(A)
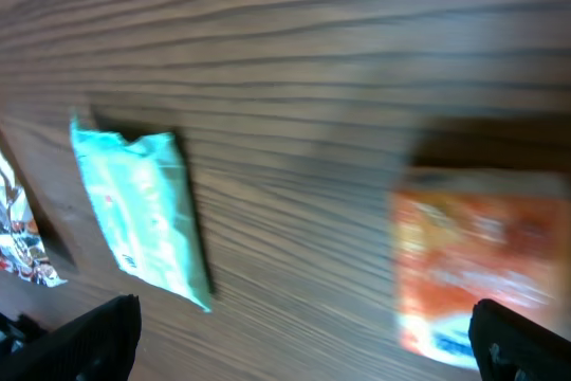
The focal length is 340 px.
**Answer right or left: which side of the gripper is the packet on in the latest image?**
right

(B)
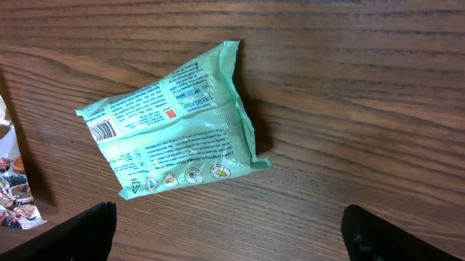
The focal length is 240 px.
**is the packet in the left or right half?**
left

